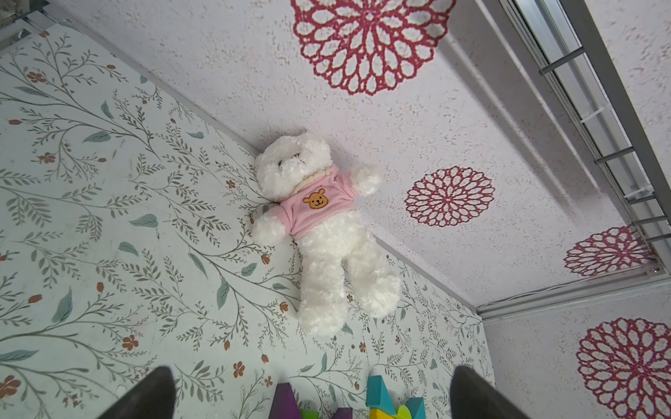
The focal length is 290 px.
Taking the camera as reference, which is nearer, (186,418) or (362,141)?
(186,418)

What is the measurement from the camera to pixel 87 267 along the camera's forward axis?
0.935ft

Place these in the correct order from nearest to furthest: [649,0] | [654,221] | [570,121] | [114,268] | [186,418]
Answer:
[186,418] → [114,268] → [649,0] → [570,121] → [654,221]

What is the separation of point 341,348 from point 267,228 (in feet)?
0.72

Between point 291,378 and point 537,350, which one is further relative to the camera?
point 537,350

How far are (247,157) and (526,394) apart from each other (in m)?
0.87

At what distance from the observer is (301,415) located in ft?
1.19

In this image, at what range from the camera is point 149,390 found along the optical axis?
0.217 ft

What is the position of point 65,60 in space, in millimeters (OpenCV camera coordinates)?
(-354, -182, 358)

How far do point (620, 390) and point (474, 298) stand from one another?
32.3cm

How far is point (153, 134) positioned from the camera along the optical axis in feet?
1.31

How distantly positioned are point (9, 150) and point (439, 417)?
737 millimetres

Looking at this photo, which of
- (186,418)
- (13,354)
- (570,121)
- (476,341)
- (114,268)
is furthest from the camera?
(476,341)

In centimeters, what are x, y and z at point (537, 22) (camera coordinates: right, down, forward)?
(22.9, -19.9, 35.1)

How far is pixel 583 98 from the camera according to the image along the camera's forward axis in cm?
41.0

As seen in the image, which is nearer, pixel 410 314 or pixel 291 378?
pixel 291 378

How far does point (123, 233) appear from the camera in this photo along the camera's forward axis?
0.32m

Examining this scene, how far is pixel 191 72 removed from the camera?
46.2cm

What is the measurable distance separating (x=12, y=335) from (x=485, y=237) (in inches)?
30.30

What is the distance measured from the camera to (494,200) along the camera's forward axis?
602mm

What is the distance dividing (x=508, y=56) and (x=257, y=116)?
39.1 cm

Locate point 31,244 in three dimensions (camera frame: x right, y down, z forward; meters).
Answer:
(-0.299, 0.032, 0.262)

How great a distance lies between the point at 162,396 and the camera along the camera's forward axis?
0.07 meters
